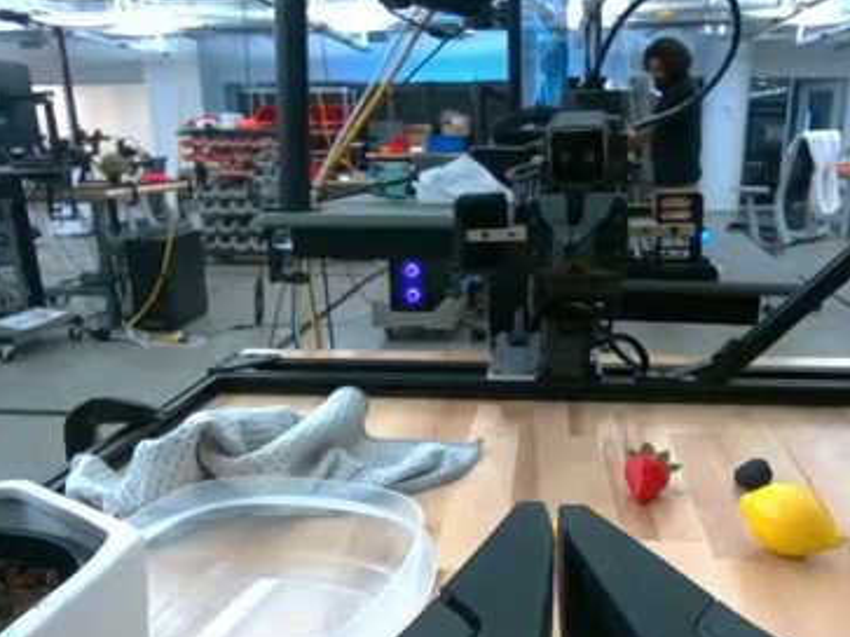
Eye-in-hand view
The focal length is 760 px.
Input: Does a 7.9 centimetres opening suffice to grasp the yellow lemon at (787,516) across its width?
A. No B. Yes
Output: B.
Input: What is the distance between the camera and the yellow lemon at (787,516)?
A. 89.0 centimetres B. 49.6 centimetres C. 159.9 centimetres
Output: B.
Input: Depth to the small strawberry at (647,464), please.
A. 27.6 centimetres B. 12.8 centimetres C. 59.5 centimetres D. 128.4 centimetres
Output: C.
